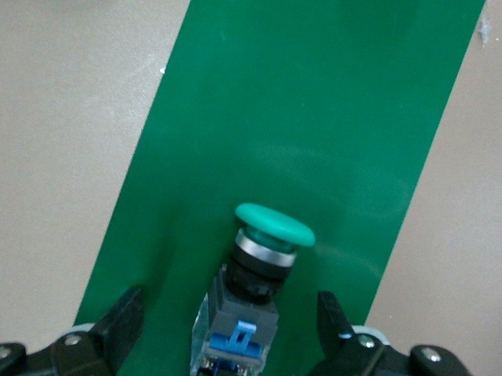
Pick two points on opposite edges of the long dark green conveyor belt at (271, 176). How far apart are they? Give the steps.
Real size ≈ 14.4 cm
Edge pixels: (144, 129), (401, 224)
Apparent size = √((401 - 144)² + (224 - 129)²) = 274 px
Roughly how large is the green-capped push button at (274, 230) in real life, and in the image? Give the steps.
Real size ≈ 3.8 cm
Edge pixels: (236, 215), (312, 245)
Apparent size = √((312 - 236)² + (245 - 215)²) = 82 px
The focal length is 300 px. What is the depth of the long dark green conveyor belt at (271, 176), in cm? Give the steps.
Distance = focal length × real size / apparent size = 300 × 14.4 / 274 = 15.8 cm
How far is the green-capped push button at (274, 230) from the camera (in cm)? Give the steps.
Distance = focal length × real size / apparent size = 300 × 3.8 / 82 = 13.9 cm
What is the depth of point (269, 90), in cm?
15.1
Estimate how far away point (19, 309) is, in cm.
20.3
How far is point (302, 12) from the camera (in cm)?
15.4
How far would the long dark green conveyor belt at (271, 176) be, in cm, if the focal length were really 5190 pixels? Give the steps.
Distance = focal length × real size / apparent size = 5190 × 14.4 / 274 = 272.8 cm
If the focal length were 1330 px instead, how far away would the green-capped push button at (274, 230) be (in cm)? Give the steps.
Distance = focal length × real size / apparent size = 1330 × 3.8 / 82 = 61.6 cm
